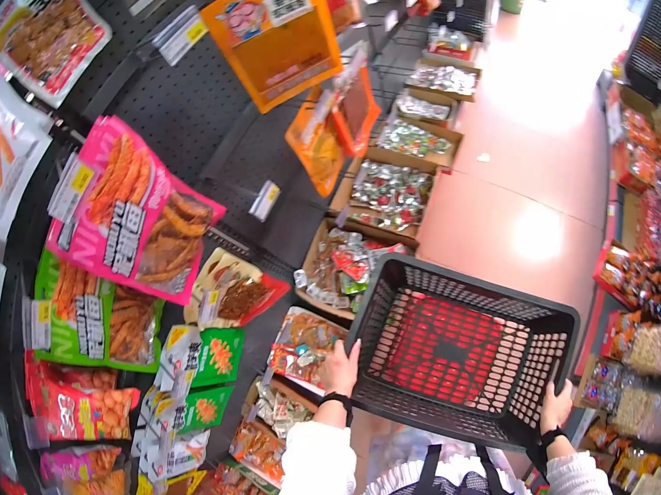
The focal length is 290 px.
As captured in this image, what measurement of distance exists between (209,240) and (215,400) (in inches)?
15.63

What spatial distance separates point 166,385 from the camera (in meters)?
0.461

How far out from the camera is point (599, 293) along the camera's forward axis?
85.1 centimetres

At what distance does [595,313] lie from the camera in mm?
833

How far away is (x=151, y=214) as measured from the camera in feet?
1.088

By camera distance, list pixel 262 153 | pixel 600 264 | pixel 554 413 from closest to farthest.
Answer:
pixel 554 413
pixel 262 153
pixel 600 264

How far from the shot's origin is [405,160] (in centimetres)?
120.5

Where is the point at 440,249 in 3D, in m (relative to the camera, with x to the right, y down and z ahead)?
(0.564, 0.012, 1.437)

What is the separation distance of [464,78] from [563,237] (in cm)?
100.1

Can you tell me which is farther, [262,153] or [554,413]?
[262,153]

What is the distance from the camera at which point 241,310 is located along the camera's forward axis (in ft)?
2.081

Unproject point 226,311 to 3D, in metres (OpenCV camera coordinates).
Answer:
(-0.232, 0.141, 0.607)

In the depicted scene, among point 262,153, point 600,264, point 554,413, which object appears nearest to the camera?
point 554,413

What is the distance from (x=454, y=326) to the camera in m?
0.749

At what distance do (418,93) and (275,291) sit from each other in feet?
4.043

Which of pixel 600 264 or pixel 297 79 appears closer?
pixel 297 79

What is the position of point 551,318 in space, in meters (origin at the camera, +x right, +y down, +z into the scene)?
(0.627, 0.213, 0.645)

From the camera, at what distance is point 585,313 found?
926 mm

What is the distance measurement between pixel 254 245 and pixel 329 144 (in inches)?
13.82

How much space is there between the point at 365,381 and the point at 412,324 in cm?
21.0

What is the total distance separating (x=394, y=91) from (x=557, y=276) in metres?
1.215

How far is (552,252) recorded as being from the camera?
1.119 meters
